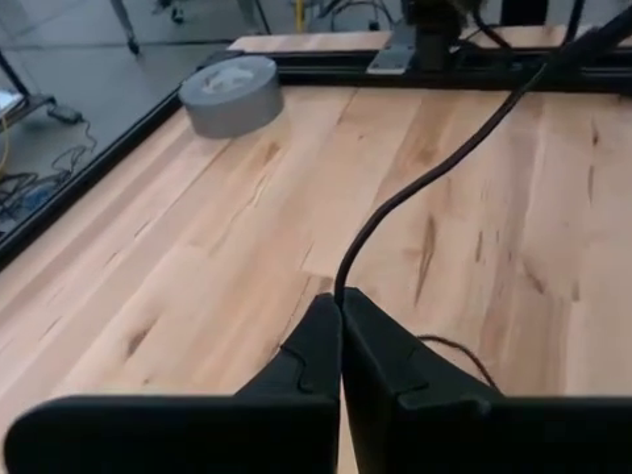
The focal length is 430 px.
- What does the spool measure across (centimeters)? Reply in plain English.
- Looks like 12.3 cm.
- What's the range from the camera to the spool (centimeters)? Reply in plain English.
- The spool sits about 53.8 cm away.
